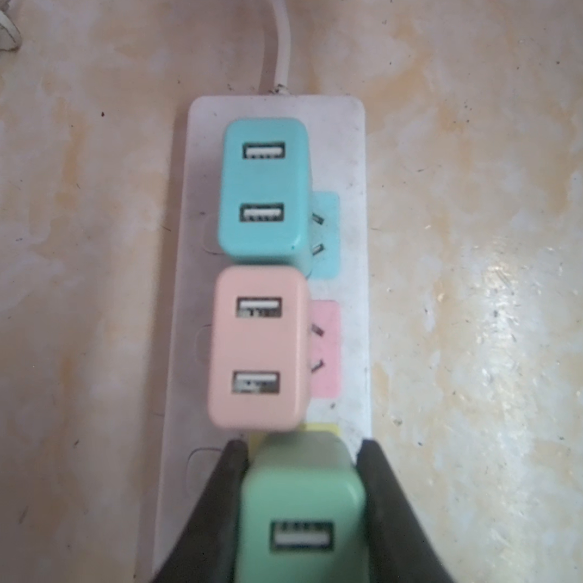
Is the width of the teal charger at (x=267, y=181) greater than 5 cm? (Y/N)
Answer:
N
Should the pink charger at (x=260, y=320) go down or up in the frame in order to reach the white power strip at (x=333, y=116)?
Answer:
up
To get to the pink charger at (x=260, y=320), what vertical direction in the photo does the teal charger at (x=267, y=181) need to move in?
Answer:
down
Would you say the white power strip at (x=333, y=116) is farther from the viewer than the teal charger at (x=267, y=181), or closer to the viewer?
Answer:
farther
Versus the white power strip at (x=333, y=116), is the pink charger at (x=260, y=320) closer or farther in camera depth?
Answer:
closer
